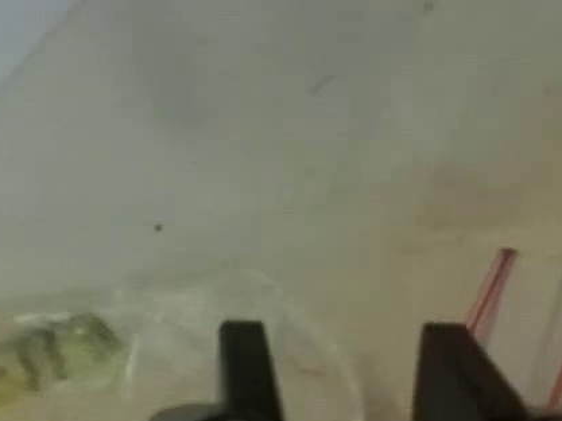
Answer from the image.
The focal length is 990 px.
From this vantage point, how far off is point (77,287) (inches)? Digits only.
7.2
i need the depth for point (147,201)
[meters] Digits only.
0.159
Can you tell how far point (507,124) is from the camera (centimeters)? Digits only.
16.8
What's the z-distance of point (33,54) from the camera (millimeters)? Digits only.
116
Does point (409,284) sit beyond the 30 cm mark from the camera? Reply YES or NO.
NO
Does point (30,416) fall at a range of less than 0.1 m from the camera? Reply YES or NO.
NO
